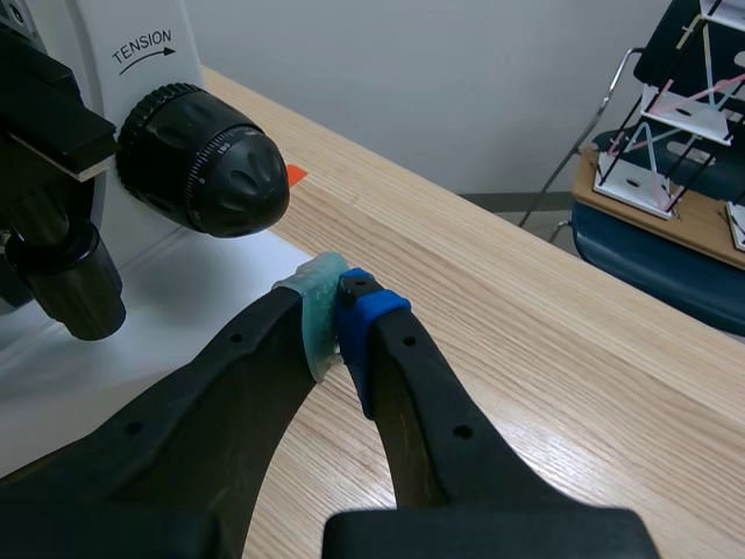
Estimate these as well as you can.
Give me the width of the larger black ribbed knob @ (194, 157), please.

67 millimetres

What's the camera's distance to the larger black ribbed knob @ (194, 157)?

167 millimetres

